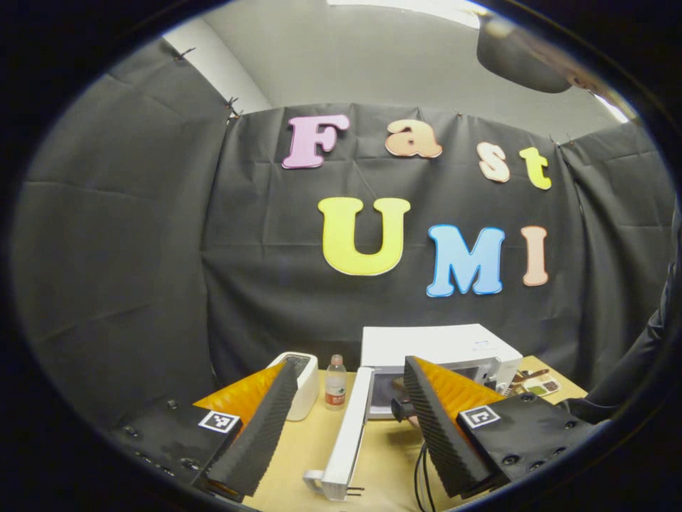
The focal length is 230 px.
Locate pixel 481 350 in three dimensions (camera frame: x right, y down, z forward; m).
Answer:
(0.376, 0.288, 0.475)

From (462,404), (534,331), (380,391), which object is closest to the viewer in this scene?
(462,404)

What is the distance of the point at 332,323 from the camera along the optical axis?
0.809m

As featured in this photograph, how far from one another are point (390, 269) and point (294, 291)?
36.8 centimetres

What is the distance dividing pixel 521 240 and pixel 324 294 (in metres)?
0.920

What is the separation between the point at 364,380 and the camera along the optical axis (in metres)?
0.407

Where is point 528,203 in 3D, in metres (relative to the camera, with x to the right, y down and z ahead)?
(0.914, -0.300, 0.806)

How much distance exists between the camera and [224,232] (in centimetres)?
82.4

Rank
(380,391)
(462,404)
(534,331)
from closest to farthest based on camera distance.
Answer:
(462,404), (380,391), (534,331)

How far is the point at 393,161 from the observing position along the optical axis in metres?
0.867

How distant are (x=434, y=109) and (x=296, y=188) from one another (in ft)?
2.814

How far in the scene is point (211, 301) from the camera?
813 mm

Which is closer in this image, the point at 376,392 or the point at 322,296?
the point at 376,392

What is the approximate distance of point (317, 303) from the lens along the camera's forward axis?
81.6cm

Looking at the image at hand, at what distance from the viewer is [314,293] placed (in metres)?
0.819

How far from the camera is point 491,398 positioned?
0.239 feet

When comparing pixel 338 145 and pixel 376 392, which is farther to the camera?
pixel 338 145

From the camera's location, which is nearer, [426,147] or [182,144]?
[182,144]

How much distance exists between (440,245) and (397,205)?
9.68 inches

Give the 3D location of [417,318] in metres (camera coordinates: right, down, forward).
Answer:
(0.296, 0.277, 0.818)

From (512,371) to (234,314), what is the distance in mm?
991

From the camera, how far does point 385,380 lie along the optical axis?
589mm

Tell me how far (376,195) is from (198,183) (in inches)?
28.59
